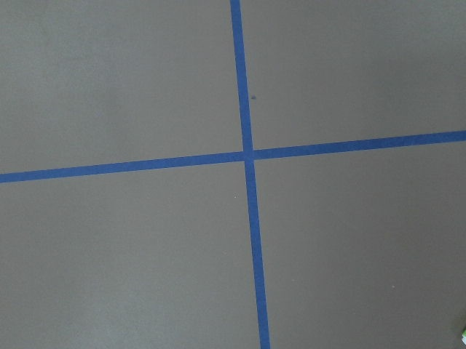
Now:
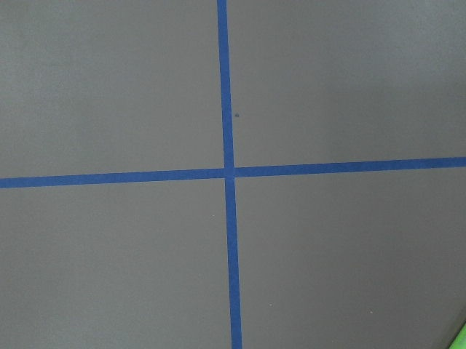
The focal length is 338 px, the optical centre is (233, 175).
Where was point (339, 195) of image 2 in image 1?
[359, 174]
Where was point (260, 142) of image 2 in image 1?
[278, 123]
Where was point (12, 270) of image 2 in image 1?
[57, 252]
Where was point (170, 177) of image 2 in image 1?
[192, 162]
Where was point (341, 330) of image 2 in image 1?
[363, 303]
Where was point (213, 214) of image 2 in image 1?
[235, 196]
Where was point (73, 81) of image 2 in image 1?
[96, 74]
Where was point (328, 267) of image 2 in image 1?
[349, 244]
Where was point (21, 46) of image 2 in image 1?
[45, 43]
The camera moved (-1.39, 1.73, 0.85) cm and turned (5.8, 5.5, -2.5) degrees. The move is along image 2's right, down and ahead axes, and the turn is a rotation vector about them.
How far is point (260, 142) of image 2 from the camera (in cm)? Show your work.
Match in image 1: (278, 123)
Lens distortion: small
Without the rotation = (278, 123) rotated by (-5.8, -5.5, 2.5) degrees = (246, 159)
Disparity in y = 159 - 142 = 17 px
Pixels from centre = 159 - 175 = -16 px
Depth = (focal length × move down - pixels from centre × move ahead) / disparity = (338 × 1.73 - (-16) × 0.85) / 17 = (584.74 - (-13.6)) / 17 = 598.34 / 17 = 35.2 cm
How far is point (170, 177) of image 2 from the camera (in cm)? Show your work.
Match in image 1: (192, 162)
Lens distortion: small
Without the rotation = (192, 162) rotated by (-5.8, -5.5, 2.5) degrees = (158, 194)
Disparity in y = 194 - 177 = 17 px
Pixels from centre = 194 - 175 = 19 px
Depth = (focal length × move down - pixels from centre × move ahead) / disparity = (338 × 1.73 - 19 × 0.85) / 17 = (584.74 - 16.15) / 17 = 568.59 / 17 = 33.4 cm
